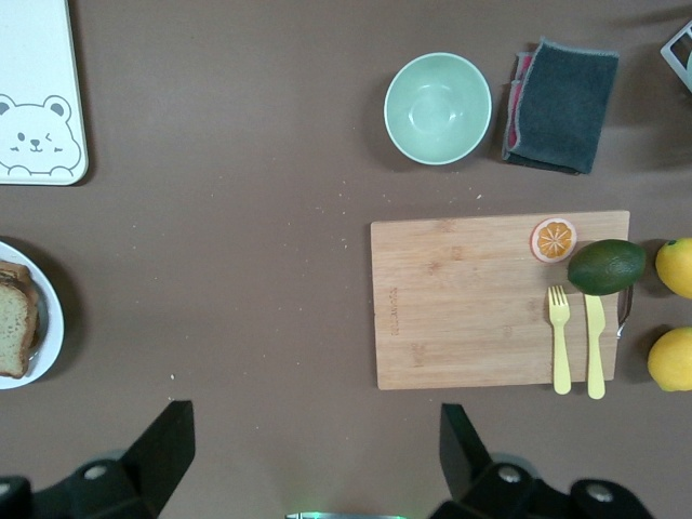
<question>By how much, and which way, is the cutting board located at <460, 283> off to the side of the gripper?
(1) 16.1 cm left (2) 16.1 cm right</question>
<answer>(2) 16.1 cm right</answer>
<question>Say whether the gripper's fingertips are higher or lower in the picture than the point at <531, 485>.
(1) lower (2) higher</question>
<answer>(2) higher</answer>
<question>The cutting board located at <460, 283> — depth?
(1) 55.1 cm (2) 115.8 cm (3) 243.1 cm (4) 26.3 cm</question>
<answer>(1) 55.1 cm</answer>
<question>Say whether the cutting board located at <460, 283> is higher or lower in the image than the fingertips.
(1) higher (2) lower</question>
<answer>(1) higher</answer>
